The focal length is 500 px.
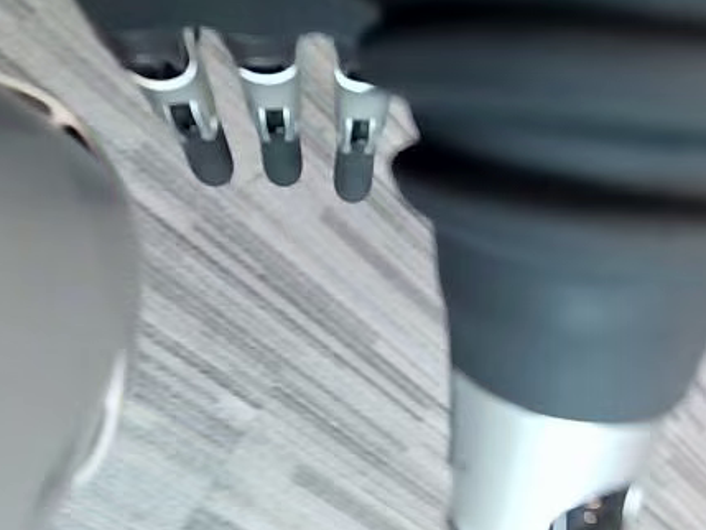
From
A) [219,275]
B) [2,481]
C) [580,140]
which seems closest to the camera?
[580,140]

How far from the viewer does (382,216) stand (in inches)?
28.19

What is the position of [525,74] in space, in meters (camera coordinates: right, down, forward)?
(0.021, -0.023, 0.063)

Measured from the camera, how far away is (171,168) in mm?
578

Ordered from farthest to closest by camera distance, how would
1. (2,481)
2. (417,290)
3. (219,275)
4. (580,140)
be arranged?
(417,290)
(219,275)
(2,481)
(580,140)

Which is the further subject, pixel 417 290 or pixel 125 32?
pixel 417 290

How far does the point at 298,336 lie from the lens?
0.64 meters

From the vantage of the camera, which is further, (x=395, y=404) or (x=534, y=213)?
(x=395, y=404)

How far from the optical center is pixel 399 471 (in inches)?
27.33

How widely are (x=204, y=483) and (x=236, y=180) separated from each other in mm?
361

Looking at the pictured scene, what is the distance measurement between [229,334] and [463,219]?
0.55 metres

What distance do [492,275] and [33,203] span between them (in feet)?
0.40

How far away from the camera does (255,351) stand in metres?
0.61

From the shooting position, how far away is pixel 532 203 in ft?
0.23

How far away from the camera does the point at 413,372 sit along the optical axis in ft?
2.36

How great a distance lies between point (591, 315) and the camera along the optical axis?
7.5 cm

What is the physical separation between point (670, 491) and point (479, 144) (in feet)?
4.10

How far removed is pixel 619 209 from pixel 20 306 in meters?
0.13

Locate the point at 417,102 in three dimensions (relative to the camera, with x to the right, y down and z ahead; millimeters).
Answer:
(9, -24, 75)

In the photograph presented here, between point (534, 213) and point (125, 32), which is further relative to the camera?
point (125, 32)

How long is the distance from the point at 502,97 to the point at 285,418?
0.60m

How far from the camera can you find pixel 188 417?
1.841 feet

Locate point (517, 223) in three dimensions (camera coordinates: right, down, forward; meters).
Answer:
(0.022, -0.006, 0.069)
